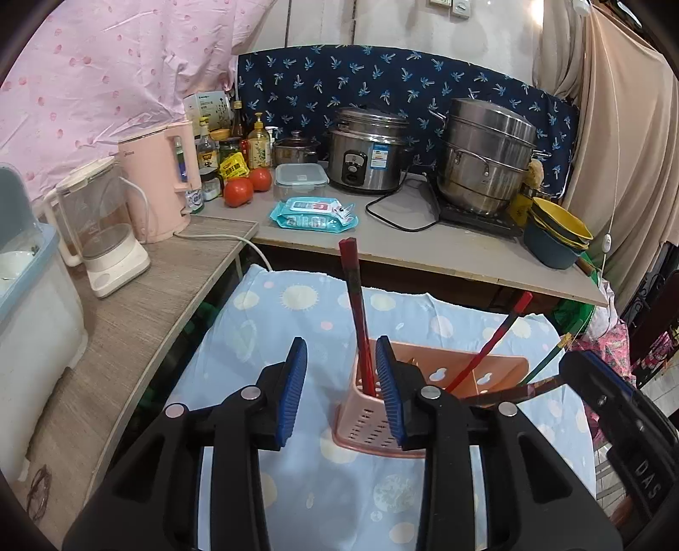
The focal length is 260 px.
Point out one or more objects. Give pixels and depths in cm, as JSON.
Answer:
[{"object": "blue dotted cloth", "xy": [272, 339], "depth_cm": 37.2}, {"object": "rice cooker", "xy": [369, 148], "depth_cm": 68.4}, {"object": "pink kettle", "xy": [157, 187], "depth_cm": 41.6}, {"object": "counter", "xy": [425, 250], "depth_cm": 57.6}, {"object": "side shelf", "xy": [127, 322], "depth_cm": 30.6}, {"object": "pink perforated utensil holder", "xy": [365, 422], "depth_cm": 21.0}]

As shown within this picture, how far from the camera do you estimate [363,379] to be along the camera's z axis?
0.688ft

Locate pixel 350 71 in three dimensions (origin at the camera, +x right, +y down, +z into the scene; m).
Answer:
(0.038, -0.760, 0.758)

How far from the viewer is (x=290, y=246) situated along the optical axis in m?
0.562

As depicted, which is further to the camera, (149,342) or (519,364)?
(149,342)

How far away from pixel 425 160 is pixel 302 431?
3.448 ft

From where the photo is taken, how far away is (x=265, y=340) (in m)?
0.368

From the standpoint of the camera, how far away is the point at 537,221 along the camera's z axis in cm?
58.0

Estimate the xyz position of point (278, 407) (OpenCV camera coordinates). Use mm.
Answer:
(-19, 41, 73)

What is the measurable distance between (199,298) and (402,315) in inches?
13.48

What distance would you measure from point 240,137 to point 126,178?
52.0 cm

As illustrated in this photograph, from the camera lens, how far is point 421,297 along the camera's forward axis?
19.28 inches

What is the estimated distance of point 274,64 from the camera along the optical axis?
2.515ft

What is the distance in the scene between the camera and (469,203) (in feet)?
2.182

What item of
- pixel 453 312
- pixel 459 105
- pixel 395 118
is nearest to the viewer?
pixel 453 312

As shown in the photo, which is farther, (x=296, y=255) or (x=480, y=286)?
(x=480, y=286)

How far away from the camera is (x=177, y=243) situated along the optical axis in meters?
0.478

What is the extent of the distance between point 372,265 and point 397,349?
0.370 metres
